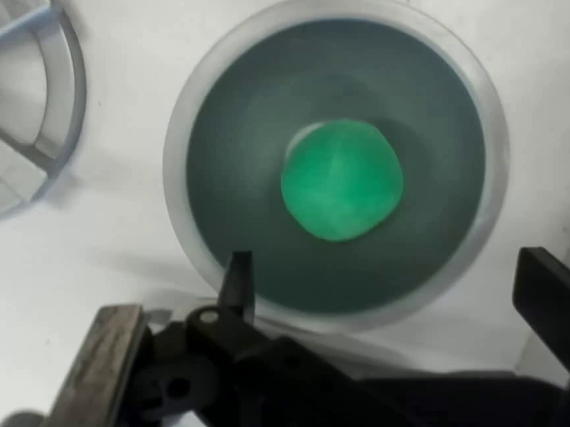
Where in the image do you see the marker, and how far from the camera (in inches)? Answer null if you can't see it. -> null
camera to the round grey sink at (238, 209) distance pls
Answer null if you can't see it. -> 9.3 inches
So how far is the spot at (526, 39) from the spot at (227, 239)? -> 6.7 inches
